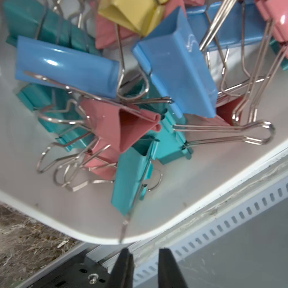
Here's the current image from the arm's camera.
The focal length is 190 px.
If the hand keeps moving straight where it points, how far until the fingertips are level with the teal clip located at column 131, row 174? 4.6cm
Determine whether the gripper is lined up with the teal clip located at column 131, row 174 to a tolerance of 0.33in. no
